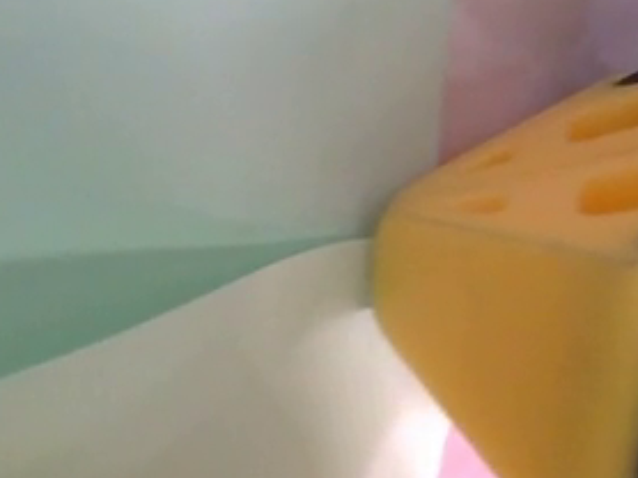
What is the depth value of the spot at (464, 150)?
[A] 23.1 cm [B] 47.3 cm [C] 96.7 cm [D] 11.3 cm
D
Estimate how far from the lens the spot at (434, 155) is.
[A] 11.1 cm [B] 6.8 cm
A
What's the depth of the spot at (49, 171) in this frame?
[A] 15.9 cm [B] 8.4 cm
B
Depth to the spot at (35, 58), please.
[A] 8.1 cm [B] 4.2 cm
A
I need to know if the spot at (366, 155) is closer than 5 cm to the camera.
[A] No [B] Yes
A
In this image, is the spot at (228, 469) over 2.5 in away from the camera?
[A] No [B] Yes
B
